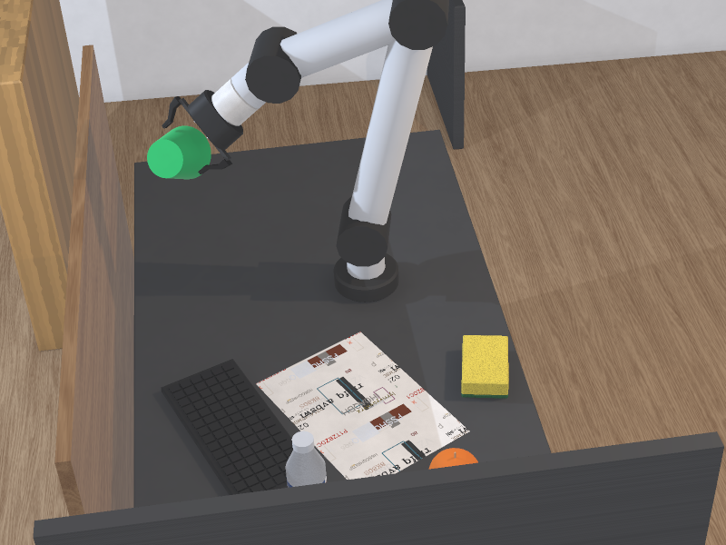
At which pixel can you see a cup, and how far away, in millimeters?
(180, 153), 2108 millimeters

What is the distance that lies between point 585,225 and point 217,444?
180.6cm

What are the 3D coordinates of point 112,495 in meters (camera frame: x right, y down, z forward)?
(-0.386, 0.343, 1.978)

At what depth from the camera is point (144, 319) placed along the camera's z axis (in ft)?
7.370

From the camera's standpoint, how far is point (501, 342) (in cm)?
211.1

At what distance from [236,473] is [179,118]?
229.2 centimetres

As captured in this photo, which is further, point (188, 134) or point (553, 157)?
point (553, 157)

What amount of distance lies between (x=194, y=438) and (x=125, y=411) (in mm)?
338

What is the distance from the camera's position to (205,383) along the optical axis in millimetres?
2093

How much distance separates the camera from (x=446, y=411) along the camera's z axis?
2041mm

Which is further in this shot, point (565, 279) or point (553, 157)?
point (553, 157)

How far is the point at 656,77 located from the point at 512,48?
1.547 feet

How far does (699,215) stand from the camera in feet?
11.641

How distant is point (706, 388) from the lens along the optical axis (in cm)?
302.3

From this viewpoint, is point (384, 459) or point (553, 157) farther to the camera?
point (553, 157)

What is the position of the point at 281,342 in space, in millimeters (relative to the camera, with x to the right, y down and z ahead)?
(-138, 120, 2184)

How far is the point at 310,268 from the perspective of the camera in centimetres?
233.9

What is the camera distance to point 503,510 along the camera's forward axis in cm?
124.7
